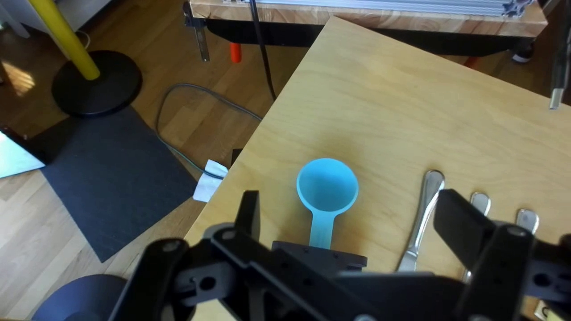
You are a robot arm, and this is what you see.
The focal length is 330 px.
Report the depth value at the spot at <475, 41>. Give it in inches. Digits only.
23.4
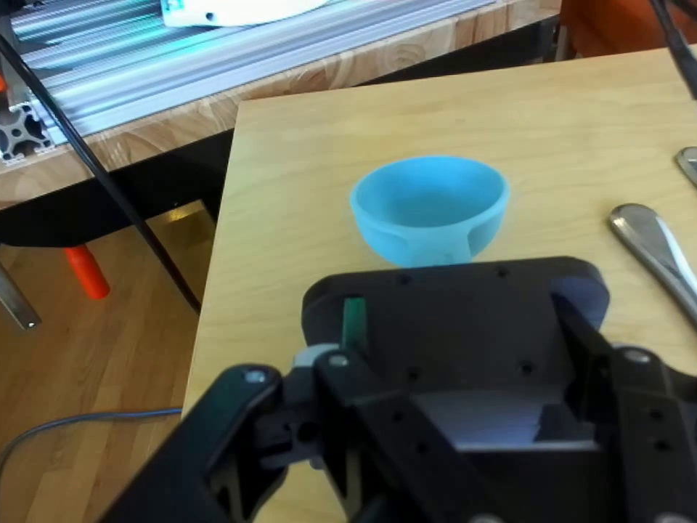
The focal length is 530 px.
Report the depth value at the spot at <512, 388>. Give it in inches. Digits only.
5.4
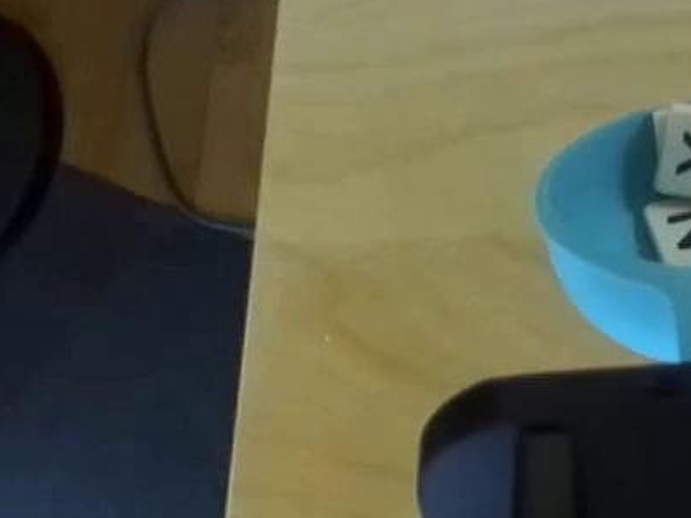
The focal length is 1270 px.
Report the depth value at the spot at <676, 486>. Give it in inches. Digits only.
5.9
